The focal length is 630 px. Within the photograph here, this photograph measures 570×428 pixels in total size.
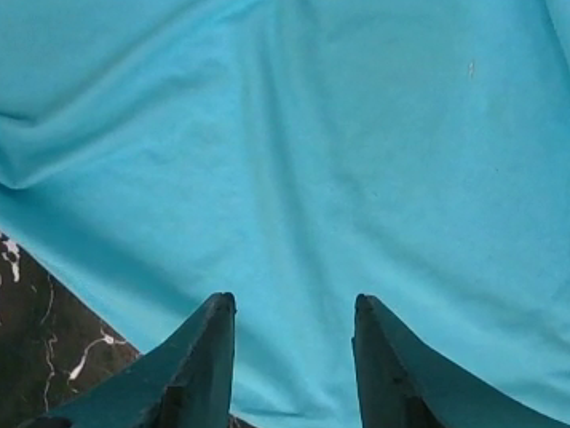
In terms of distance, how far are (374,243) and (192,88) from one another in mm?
124

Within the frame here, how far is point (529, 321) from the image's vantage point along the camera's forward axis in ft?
1.034

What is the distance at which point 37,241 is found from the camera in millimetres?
352

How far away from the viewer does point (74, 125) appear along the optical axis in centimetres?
34.4

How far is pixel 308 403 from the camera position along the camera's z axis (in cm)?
34.4

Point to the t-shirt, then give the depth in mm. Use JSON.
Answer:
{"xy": [308, 47], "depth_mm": 313}

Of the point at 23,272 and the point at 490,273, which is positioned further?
the point at 23,272

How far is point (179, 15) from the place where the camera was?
0.320m

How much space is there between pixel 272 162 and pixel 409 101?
0.076m

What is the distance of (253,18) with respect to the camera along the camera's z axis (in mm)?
316

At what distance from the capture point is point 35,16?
0.338m

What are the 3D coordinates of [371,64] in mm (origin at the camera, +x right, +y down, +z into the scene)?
(43, -73, 309)

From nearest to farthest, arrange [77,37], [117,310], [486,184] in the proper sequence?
[486,184] < [77,37] < [117,310]

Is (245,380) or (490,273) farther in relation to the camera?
(245,380)

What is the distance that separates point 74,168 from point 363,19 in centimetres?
17.6

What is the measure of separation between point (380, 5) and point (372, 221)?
4.18 inches

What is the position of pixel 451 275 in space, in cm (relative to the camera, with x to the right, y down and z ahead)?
(8.6, 3.2, 32.0)

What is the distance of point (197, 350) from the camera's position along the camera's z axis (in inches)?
4.15
